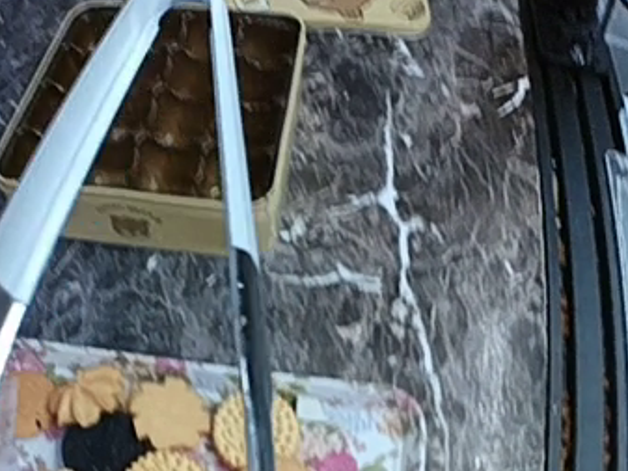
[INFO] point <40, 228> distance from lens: 125 mm
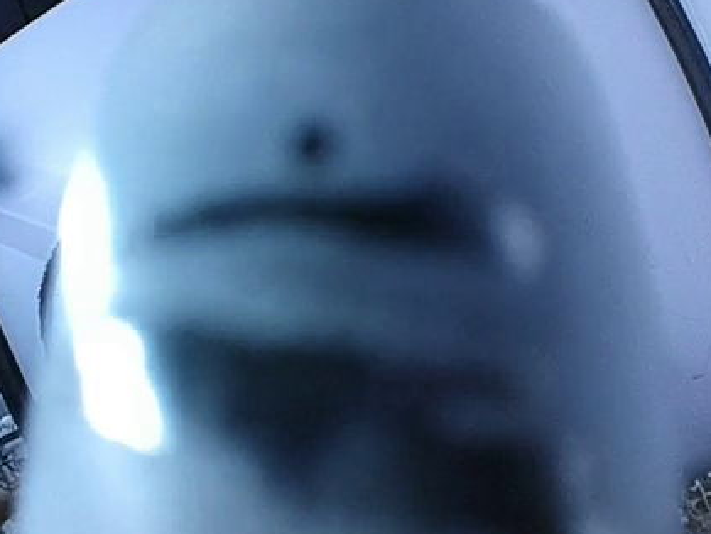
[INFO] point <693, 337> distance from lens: 685 mm
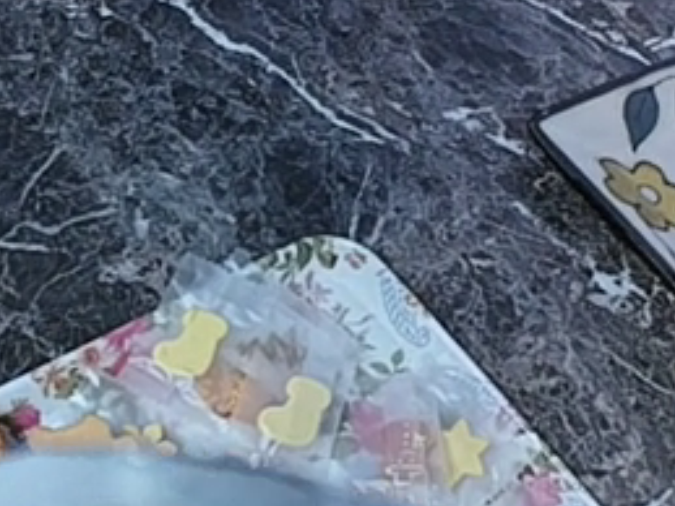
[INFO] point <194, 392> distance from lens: 308 mm
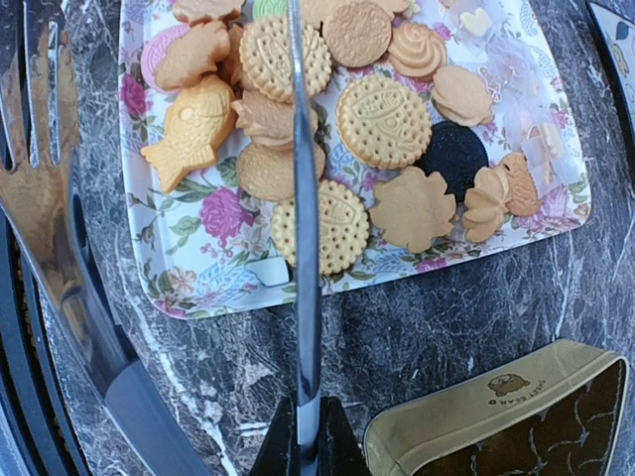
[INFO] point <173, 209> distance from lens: 165 mm
